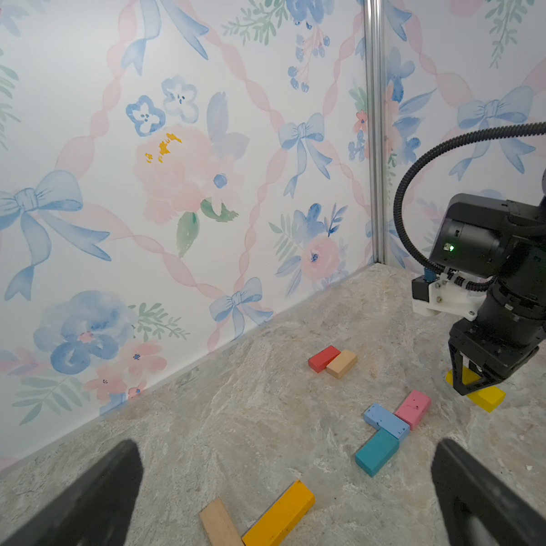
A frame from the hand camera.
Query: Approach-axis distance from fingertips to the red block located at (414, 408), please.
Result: 26.5 centimeters
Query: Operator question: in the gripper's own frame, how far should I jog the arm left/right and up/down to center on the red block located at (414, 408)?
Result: 19.0 centimeters right; 28.4 centimeters down
